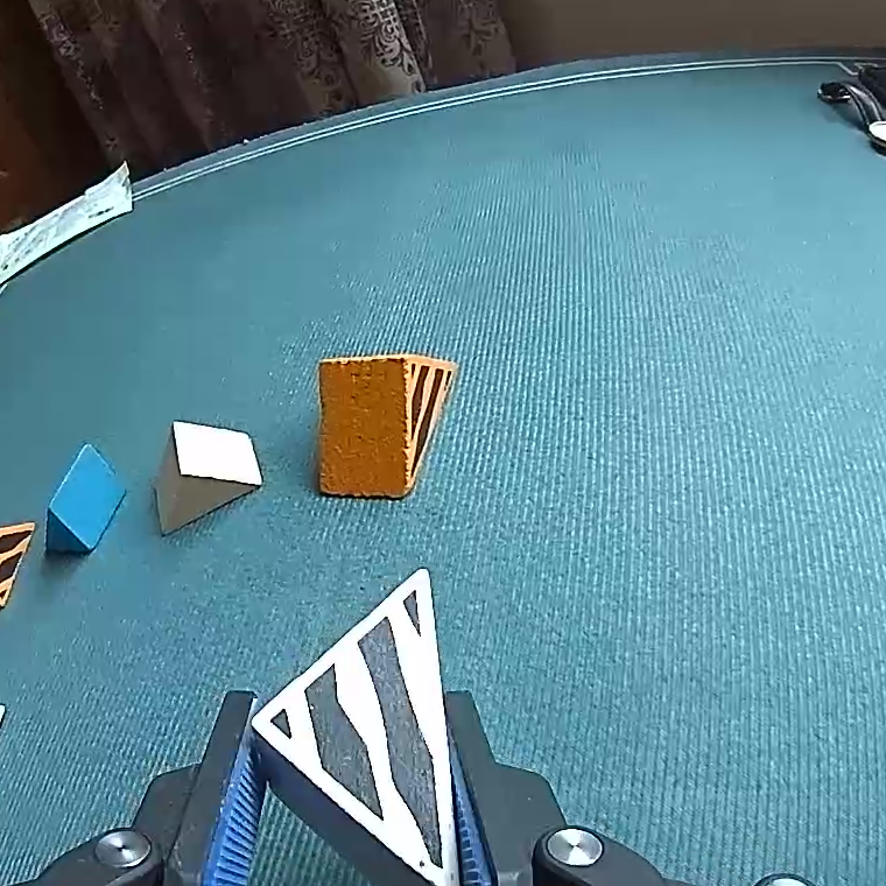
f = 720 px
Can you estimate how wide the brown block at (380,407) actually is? 3.5 cm.
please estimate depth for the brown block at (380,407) 20.6 cm.
